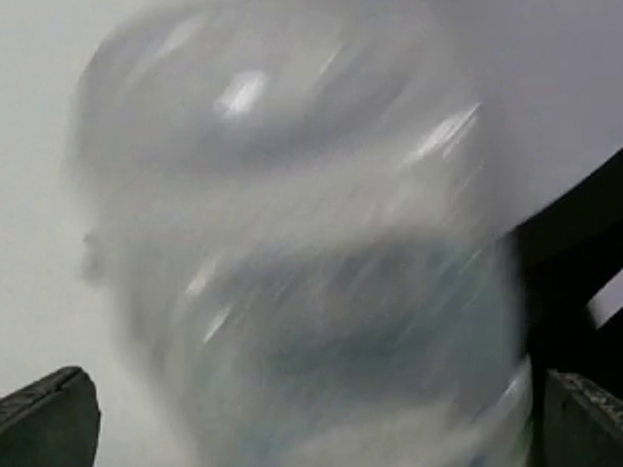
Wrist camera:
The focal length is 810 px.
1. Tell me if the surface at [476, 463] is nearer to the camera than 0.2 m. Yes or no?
yes
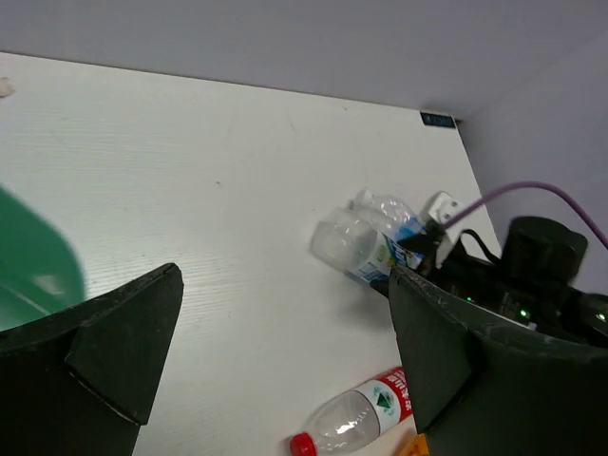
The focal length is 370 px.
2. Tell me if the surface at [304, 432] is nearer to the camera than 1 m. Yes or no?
yes
